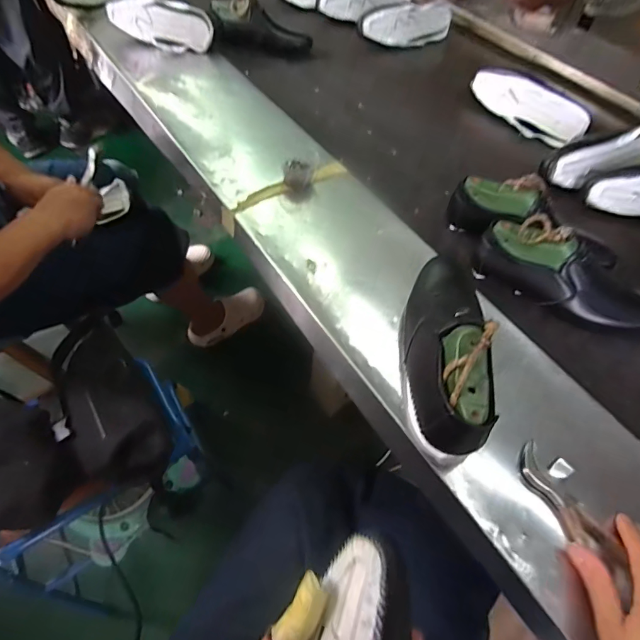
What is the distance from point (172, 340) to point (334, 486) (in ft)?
2.957

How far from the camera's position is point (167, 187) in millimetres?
1879

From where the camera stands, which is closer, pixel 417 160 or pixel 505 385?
pixel 505 385

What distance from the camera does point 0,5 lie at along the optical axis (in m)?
1.528

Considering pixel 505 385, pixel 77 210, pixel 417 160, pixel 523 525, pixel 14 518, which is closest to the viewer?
pixel 523 525

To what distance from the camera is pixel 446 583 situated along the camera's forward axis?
45.5cm

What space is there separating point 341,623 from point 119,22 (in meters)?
1.272

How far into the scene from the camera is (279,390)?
4.178ft

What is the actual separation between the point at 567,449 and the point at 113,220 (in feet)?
2.909

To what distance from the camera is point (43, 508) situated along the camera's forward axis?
0.579 meters

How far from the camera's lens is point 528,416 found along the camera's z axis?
1.590 ft

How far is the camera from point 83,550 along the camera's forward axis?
28.02 inches

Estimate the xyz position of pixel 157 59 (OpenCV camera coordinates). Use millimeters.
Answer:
(-390, -625, 958)

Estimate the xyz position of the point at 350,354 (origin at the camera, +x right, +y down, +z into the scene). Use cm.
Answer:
(3.8, 4.4, 52.0)

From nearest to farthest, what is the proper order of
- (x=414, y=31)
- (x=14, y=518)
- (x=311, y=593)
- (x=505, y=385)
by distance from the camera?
(x=311, y=593) < (x=505, y=385) < (x=14, y=518) < (x=414, y=31)

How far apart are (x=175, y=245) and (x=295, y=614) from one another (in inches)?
33.71

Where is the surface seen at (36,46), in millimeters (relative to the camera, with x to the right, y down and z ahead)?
(-1200, -1156, 1674)

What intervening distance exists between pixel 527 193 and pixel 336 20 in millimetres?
948

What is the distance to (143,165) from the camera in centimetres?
182.6

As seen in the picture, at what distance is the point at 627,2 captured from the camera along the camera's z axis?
4.002 feet

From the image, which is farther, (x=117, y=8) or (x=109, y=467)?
(x=117, y=8)

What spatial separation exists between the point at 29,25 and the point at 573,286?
2185 mm
